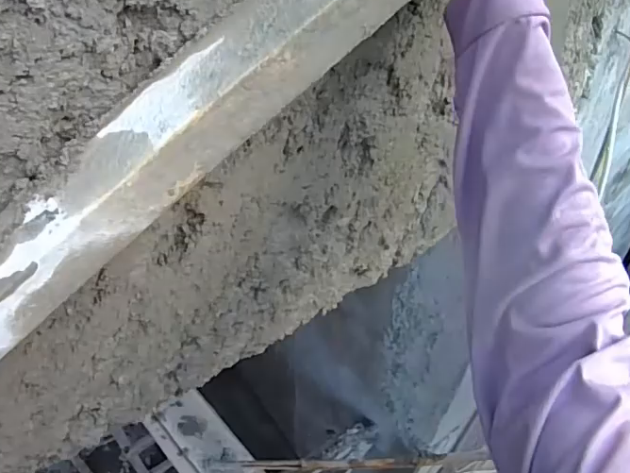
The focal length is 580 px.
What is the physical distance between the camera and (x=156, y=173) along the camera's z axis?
29.4 centimetres

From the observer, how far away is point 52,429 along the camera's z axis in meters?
0.47

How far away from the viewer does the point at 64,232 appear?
0.918ft

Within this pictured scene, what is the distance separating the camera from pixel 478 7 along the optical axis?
0.32m

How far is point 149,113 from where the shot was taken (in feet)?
0.98

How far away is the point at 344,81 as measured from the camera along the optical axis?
0.43 m

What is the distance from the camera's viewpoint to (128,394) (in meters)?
0.51

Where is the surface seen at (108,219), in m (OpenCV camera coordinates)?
(-0.108, -0.009, 0.291)

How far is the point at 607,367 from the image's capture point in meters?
0.30

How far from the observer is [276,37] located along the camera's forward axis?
296 millimetres
